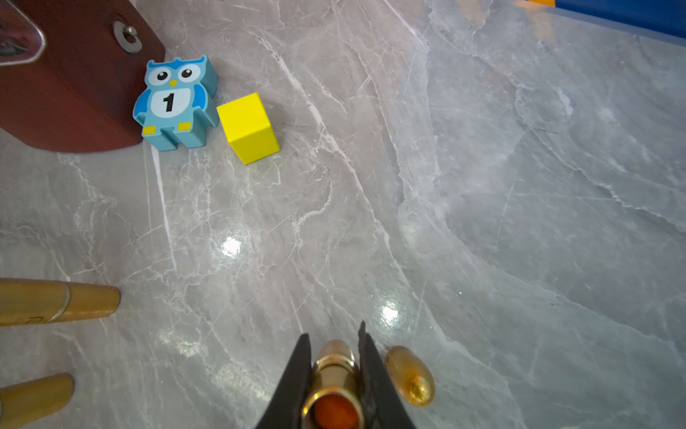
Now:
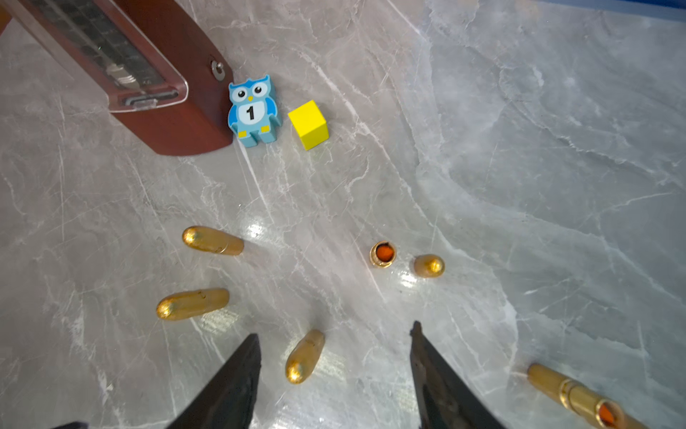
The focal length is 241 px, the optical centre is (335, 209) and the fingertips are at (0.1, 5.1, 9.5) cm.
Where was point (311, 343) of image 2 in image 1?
out of view
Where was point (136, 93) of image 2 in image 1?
out of view
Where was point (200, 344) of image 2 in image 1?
out of view
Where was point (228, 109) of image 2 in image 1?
[138, 93]
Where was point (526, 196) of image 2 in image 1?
[556, 266]
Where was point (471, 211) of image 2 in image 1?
[476, 280]
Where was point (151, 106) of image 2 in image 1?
out of view
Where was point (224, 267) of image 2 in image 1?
[79, 336]
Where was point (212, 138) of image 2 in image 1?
[104, 130]
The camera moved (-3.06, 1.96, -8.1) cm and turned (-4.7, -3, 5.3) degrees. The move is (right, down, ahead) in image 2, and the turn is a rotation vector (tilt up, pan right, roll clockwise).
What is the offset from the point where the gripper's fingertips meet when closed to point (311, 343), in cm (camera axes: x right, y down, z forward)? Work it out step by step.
Same point in image 1: out of view, so can't triangulate
Depth ~ 18.6 cm
Right of the camera ~ -1.9 cm
Down from the camera ~ 9.6 cm
From the fingertips = (right, down, depth) - fingertips = (-1.9, 9.6, 18.6) - (0.1, 5.1, 9.5) = (-2.0, 4.5, 9.1) cm
Would closing now pinch that exact spot? no
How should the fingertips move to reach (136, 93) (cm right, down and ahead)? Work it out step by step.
Same point in image 1: out of view, so can't triangulate
Depth ~ 21.3 cm
Right of the camera ~ -17.6 cm
Down from the camera ~ -9.6 cm
From the fingertips = (right, down, depth) - fingertips = (-17.6, -9.6, 21.3) - (0.1, 5.1, 9.5) = (-17.7, -14.7, 11.8) cm
Would closing now pinch that exact spot? no
